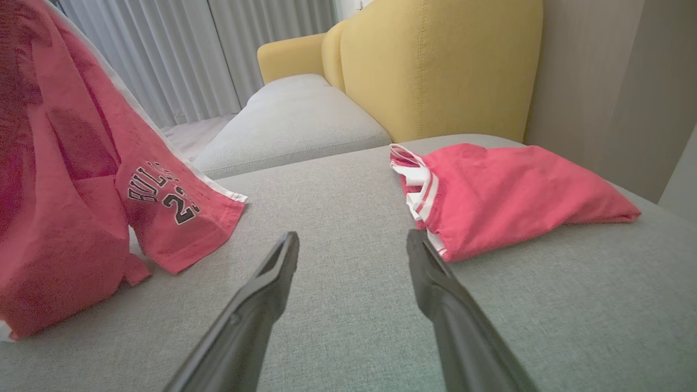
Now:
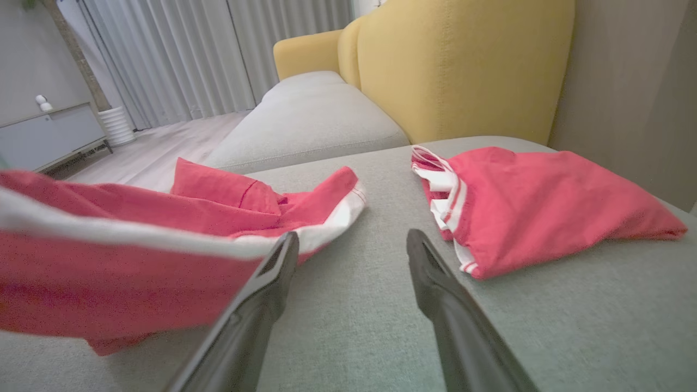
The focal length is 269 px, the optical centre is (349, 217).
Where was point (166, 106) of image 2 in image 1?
[149, 112]
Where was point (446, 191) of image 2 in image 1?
[420, 185]
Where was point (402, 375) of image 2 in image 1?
[379, 351]
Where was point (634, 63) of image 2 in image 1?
[599, 62]
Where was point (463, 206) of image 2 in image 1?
[435, 198]
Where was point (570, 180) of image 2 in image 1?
[533, 171]
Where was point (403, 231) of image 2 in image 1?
[381, 224]
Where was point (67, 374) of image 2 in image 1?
[61, 368]
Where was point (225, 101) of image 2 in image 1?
[209, 105]
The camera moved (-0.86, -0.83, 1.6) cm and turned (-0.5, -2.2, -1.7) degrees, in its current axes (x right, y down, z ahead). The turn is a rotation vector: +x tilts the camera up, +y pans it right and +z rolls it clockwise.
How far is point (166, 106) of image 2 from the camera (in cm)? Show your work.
In image 1: (149, 112)
Lens distortion: small
Without the rotation = (149, 112) rotated by (0.5, 2.2, 1.7) degrees = (167, 107)
Shift in x = 167 − 166 = 1 px, too small to triangulate
Depth by eye ≈ 341.7 cm
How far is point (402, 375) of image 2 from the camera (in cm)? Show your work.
In image 1: (379, 351)
Lens distortion: small
Without the rotation = (379, 351) rotated by (0.5, 2.2, 1.7) degrees = (385, 350)
Shift in y = 350 − 375 = -25 px
Pixels from centre = 350 − 217 = 133 px
Depth = (focal length × move down − pixels from centre × move ahead) ÷ shift = (269 × (-0.83) − 133 × 1.6) ÷ (-25) = (-223.27 − 212.8) ÷ (-25) = -436.07 ÷ (-25) = 17.4 cm
